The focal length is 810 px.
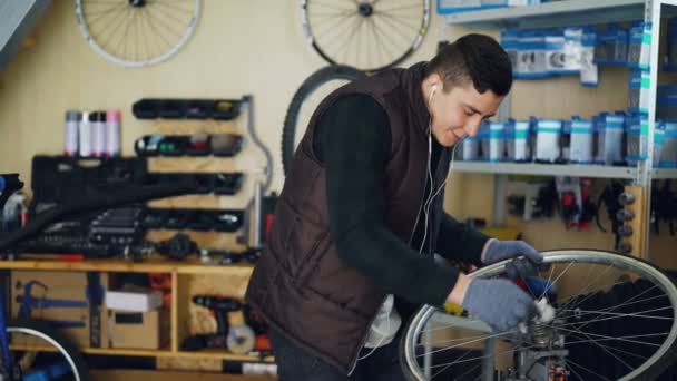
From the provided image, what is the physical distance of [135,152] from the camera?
13.0 ft

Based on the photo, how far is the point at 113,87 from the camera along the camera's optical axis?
4.02 m

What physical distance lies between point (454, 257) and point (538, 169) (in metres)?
1.12

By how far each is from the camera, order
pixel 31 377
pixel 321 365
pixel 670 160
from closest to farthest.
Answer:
pixel 321 365 < pixel 670 160 < pixel 31 377

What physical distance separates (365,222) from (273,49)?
244 cm

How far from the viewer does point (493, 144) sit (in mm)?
3264

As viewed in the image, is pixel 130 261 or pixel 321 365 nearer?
pixel 321 365

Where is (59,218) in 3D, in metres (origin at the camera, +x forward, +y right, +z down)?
(2.53, -0.88, 0.09)

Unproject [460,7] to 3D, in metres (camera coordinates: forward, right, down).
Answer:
(3.31, 0.50, -0.75)

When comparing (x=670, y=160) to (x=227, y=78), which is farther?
(x=227, y=78)

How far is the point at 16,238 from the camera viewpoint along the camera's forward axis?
2535mm

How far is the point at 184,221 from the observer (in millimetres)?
3809

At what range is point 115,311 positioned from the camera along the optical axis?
3.68 m

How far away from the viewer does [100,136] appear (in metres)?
3.95

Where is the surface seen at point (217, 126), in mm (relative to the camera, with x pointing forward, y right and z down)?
(3906, -586, -311)

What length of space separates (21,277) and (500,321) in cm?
284

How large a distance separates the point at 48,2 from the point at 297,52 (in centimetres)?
120

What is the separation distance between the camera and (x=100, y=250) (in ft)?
12.1

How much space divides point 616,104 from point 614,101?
0.01 meters

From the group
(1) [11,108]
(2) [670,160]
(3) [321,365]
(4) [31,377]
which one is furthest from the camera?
(1) [11,108]

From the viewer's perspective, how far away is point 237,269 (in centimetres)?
354

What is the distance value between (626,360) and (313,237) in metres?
1.09
